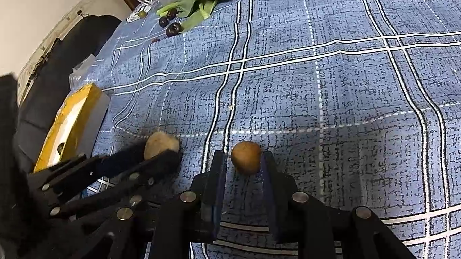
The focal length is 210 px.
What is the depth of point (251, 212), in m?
0.120
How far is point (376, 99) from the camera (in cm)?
12.7
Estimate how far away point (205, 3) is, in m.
0.344
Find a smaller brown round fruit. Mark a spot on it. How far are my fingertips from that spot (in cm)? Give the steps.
Where the fingertips would meet: at (242, 159), depth ~ 12.9 cm
Smaller brown round fruit: at (245, 157), depth ~ 13.1 cm
Forward = object depth - fingertip depth = 13.1 - 12.9 = 0.2 cm
Right of the fingertips ~ 0.2 cm
Down from the fingertips ~ -0.1 cm
Straight-line distance = sqrt(forward**2 + right**2 + down**2) = sqrt(0.2**2 + 0.2**2 + (-0.1)**2) = 0.3 cm
